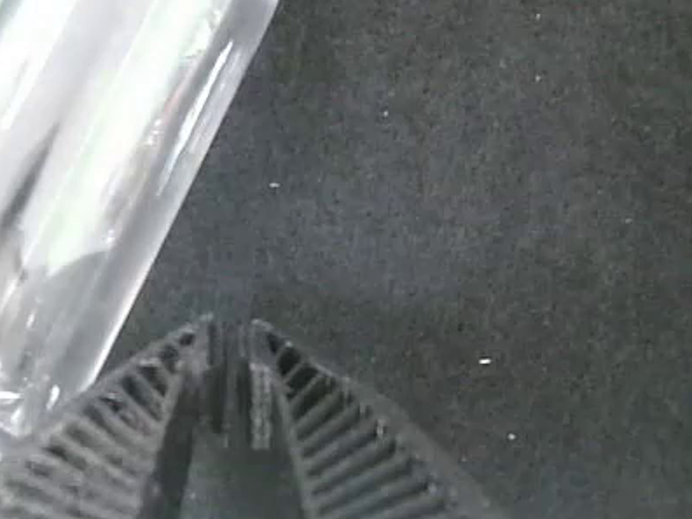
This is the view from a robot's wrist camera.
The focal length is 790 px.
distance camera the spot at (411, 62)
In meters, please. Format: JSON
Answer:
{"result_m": 0.147}
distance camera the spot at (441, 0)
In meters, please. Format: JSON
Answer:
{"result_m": 0.148}
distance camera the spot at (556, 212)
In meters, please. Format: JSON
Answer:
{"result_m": 0.152}
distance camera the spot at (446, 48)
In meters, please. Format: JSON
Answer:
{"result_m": 0.148}
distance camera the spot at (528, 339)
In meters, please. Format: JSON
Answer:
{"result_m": 0.152}
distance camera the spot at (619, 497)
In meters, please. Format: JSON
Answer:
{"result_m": 0.155}
